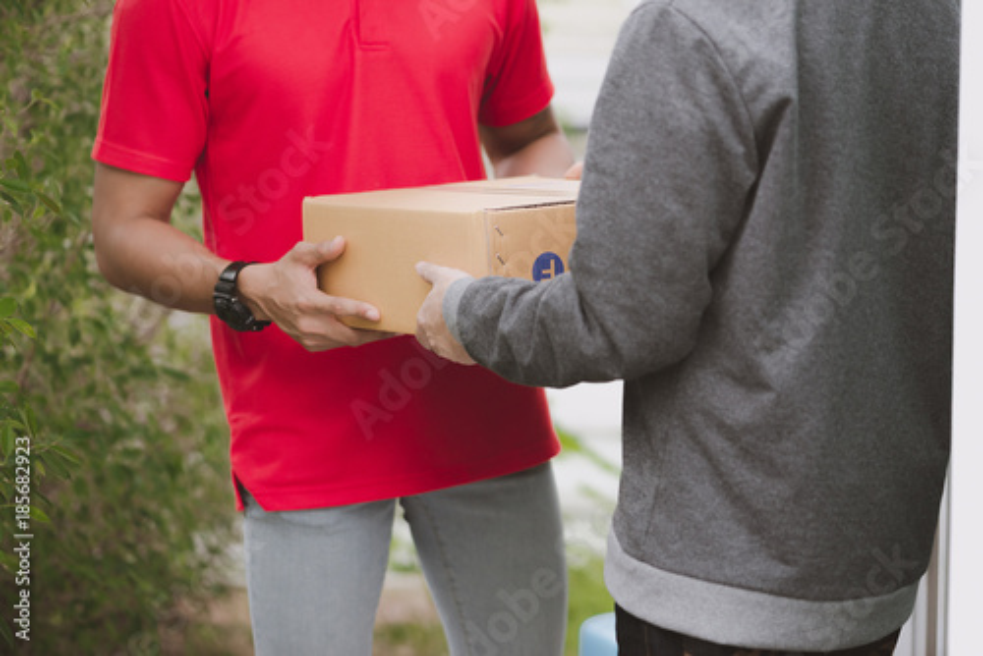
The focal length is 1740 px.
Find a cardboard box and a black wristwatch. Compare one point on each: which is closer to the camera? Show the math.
Cardboard box: at (441, 238), depth: about 193.7 cm
Black wristwatch: at (232, 301), depth: about 214.0 cm
Comparison: 193.7 < 214.0
Answer: cardboard box
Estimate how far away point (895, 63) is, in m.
1.717
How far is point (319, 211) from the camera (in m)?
2.053
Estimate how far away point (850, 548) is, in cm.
175.4
